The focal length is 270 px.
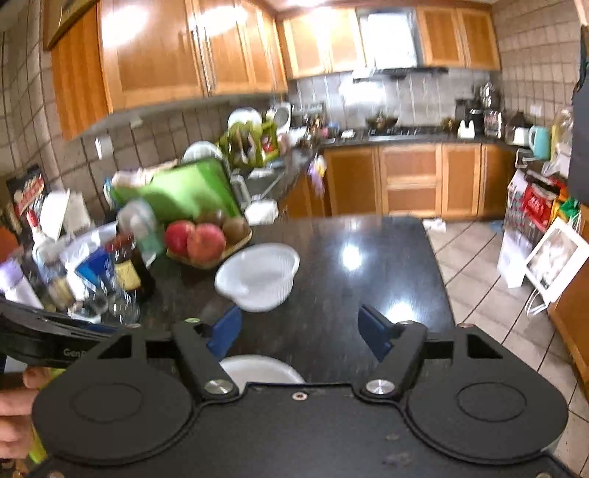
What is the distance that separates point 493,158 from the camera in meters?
2.016

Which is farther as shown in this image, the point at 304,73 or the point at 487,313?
the point at 304,73

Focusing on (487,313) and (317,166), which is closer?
(487,313)

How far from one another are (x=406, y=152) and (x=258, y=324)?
2.321 metres

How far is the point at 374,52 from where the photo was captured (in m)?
2.066

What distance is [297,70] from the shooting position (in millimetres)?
2313

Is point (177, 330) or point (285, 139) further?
point (285, 139)

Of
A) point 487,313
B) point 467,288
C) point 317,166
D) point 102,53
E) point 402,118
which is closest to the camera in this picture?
point 102,53

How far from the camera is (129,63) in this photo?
0.649 meters

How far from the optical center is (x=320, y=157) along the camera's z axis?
2253 millimetres

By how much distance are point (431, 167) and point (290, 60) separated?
1710 millimetres

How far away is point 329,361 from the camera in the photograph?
11.93 inches

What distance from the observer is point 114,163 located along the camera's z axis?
98.7 cm

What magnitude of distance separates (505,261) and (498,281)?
15.6cm

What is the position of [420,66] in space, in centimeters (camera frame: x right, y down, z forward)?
(107.6, -159.2, 192.9)

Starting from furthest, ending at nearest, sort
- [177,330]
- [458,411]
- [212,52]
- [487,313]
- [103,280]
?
[487,313] → [212,52] → [103,280] → [177,330] → [458,411]

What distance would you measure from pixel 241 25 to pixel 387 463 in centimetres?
207.9

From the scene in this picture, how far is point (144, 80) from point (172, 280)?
76.2 centimetres

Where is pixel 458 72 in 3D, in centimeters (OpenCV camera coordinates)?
(168.4, -181.9, 215.2)

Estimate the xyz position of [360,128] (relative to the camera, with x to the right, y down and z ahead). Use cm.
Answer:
(65.3, -126.7, 279.4)

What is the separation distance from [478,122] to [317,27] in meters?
1.794

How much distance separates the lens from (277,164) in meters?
1.932

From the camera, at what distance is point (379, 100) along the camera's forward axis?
2592 millimetres
